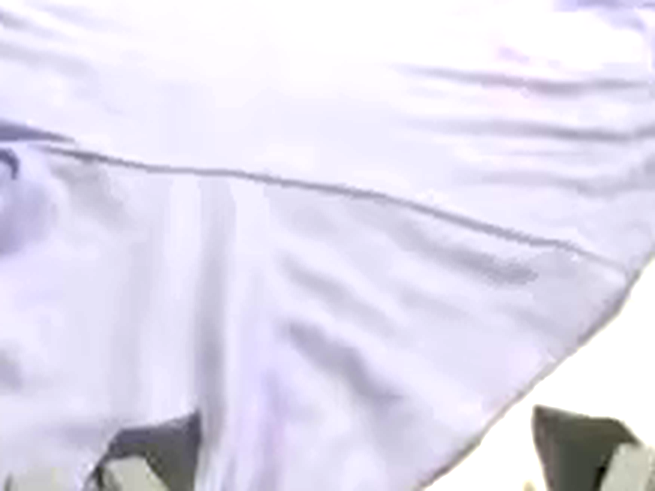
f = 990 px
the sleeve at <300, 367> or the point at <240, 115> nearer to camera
sleeve at <300, 367>
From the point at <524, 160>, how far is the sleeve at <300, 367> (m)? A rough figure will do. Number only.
0.13
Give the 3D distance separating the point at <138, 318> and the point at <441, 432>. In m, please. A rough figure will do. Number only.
0.09
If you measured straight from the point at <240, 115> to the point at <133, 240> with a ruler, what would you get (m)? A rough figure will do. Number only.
0.08
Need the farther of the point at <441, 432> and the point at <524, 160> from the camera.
point at <524, 160>
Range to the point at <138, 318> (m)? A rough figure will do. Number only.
0.28
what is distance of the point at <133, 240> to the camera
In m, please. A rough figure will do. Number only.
0.30
